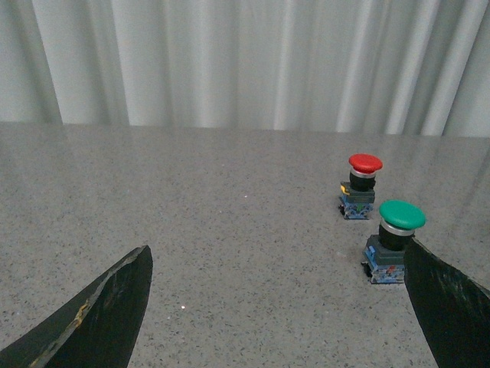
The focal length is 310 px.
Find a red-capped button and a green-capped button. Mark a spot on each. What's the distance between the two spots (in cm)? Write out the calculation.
Red-capped button: at (366, 164), depth: about 35.1 cm
Green-capped button: at (400, 214), depth: about 26.3 cm
Difference in the image plane: about 5.0 cm
Depth difference = 35.1 - 26.3 = 8.8 cm
Straight-line distance = sqrt(difference in the image plane^2 + depth difference^2) = sqrt(5.0^2 + 8.8^2) = 10.1 cm
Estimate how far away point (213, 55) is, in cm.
60.7
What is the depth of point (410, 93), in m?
0.626
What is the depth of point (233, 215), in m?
0.385
